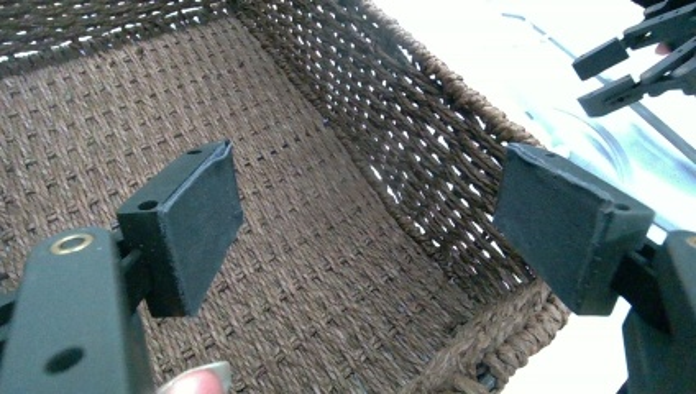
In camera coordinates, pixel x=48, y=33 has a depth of 11.4in.
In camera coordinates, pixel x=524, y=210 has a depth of 3.8in.
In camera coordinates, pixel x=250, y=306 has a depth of 8.4in.
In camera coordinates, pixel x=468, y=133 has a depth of 7.0in.
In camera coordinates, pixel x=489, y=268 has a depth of 8.1in.
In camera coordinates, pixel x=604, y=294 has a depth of 3.1in.
